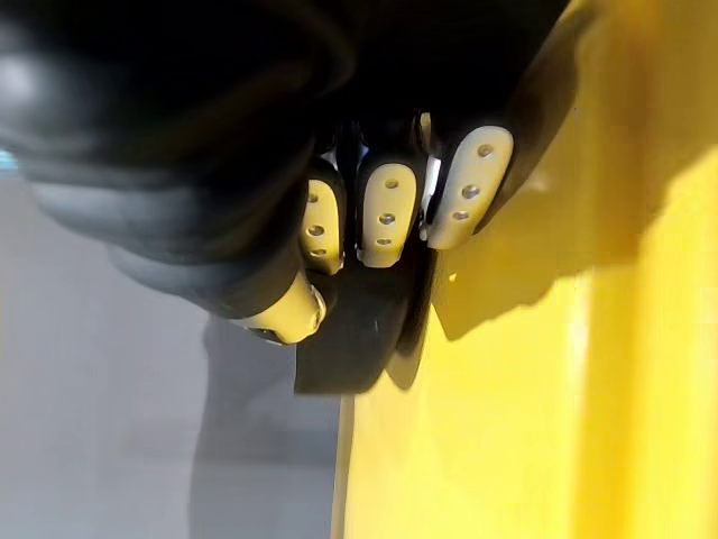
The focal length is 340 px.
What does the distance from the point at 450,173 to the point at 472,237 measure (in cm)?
3.4

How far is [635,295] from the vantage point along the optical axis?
65mm

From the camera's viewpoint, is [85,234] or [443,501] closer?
[85,234]

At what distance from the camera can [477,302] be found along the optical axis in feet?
0.361

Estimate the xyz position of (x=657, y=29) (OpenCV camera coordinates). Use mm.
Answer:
(59, -48, 62)

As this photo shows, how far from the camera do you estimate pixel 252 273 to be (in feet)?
0.242

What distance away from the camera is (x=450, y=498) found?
0.140 metres

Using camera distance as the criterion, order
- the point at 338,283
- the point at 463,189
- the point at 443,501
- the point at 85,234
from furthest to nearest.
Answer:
the point at 443,501
the point at 338,283
the point at 463,189
the point at 85,234

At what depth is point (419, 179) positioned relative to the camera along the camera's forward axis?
0.278 ft

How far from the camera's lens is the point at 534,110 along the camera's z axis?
0.285ft

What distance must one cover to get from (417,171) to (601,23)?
0.151 feet

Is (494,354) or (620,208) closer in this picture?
(620,208)

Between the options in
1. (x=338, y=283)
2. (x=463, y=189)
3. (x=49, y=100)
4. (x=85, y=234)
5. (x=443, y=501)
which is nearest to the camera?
(x=49, y=100)

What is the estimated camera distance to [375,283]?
0.413 feet

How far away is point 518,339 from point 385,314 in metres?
0.054

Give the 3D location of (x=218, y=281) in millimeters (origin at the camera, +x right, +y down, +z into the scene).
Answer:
(-28, 0, 73)

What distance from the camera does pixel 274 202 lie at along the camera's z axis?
0.221 ft

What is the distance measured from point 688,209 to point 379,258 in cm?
7.0

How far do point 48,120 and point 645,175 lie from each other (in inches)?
4.07

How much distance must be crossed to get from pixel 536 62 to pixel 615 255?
0.171 ft

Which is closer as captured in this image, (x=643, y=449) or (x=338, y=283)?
(x=643, y=449)

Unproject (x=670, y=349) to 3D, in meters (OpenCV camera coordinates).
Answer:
(0.056, 0.012, 0.059)

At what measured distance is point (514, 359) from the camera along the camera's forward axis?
9.2 centimetres
